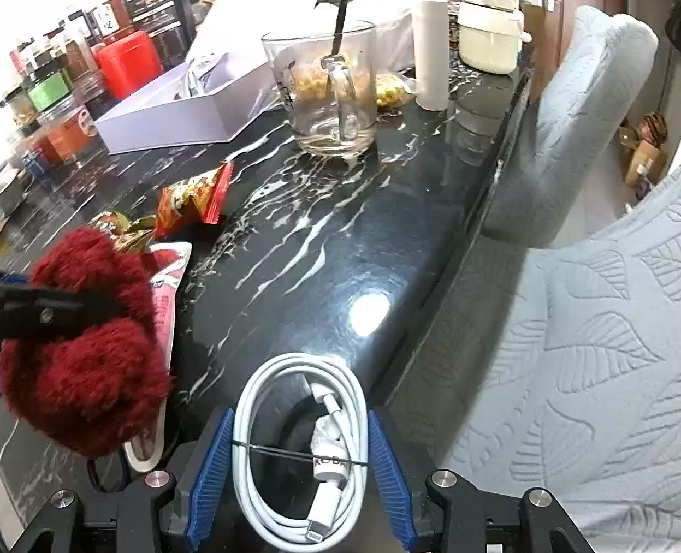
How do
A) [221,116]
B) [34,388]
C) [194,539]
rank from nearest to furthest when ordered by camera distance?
[194,539] < [34,388] < [221,116]

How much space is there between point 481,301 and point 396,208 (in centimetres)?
30.6

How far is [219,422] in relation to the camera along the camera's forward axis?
0.312ft

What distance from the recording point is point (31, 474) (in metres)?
0.115

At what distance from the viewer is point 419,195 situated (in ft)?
0.767

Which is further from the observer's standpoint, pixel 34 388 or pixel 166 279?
pixel 166 279

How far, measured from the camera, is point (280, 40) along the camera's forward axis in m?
0.189

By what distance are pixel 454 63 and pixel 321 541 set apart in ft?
2.013

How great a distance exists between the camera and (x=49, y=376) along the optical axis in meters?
0.079

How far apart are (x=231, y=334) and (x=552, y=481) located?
0.914 feet

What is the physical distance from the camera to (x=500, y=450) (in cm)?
28.5

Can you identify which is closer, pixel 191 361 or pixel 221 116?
pixel 191 361

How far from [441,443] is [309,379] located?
302mm

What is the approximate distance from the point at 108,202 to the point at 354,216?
25.8 cm

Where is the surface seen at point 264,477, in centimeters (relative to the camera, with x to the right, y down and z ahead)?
(-3.2, 8.8, 12.6)

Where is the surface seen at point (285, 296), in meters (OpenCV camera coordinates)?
(-0.031, 0.011, 0.186)

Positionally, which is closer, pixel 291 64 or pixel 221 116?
pixel 291 64

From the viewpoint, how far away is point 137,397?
97 mm

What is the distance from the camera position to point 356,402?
0.383ft

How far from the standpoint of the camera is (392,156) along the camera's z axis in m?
0.269

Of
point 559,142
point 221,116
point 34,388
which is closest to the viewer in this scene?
point 34,388

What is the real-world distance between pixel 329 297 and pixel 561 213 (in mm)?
573

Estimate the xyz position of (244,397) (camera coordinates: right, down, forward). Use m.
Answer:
(-0.034, 0.043, 0.112)
